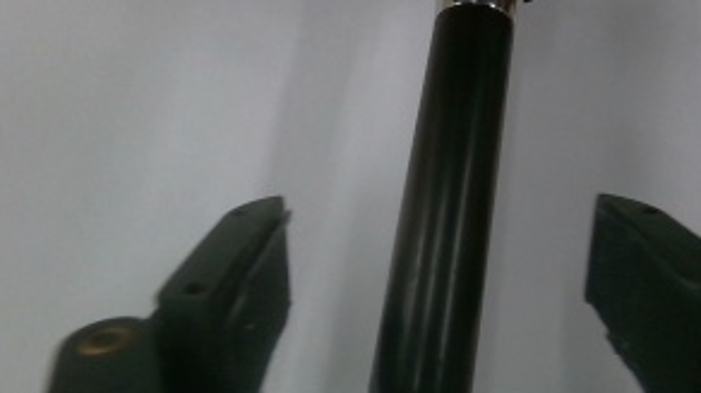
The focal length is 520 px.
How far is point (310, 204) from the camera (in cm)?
16.1
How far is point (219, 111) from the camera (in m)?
0.167
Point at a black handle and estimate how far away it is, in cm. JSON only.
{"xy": [421, 377], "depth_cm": 8.1}
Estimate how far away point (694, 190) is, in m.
0.169
